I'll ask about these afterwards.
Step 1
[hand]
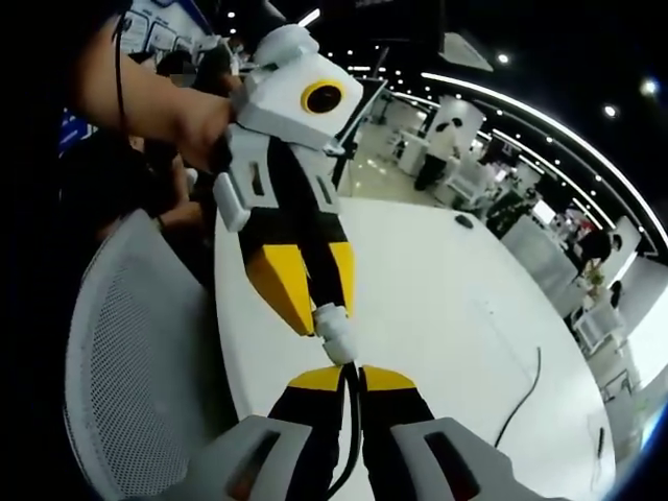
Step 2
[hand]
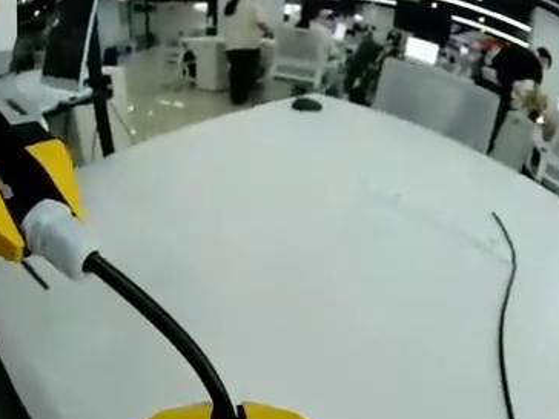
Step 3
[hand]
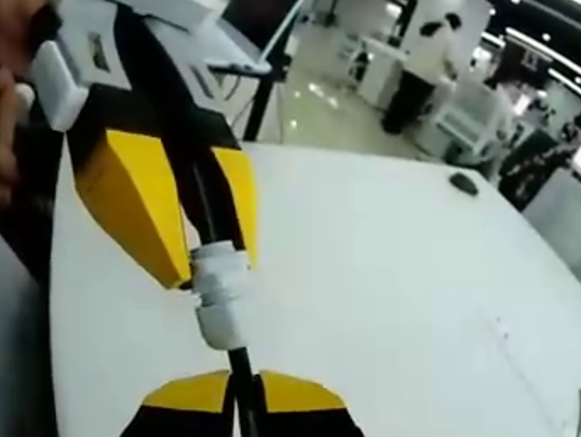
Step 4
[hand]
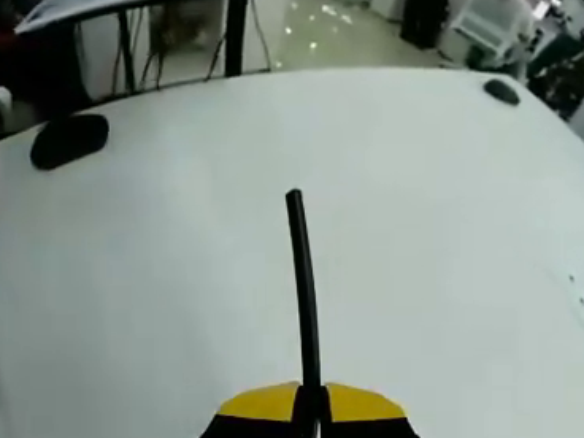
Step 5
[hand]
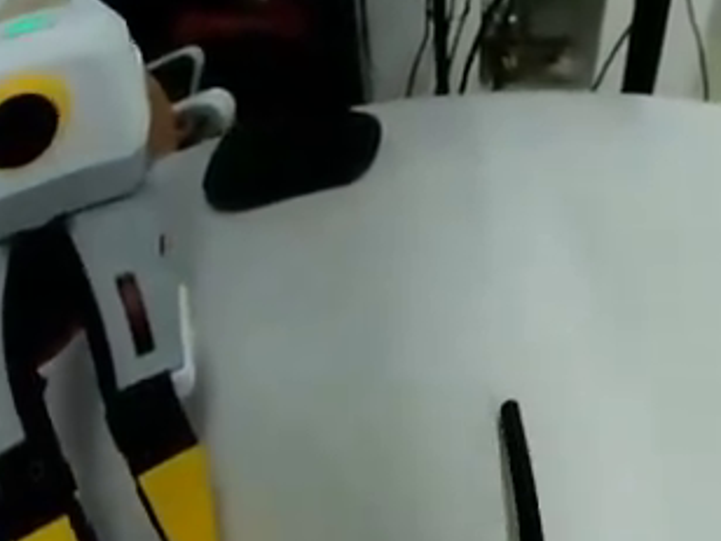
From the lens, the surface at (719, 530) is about 9.4 cm away.
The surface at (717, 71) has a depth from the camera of 220.7 cm.
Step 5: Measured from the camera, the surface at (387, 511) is 12.5 cm away.
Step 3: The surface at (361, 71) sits 417.3 cm from the camera.
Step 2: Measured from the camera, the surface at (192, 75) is 409.8 cm away.
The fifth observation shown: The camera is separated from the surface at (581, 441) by 12.6 cm.
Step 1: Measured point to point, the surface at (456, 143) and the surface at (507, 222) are 162.1 cm apart.
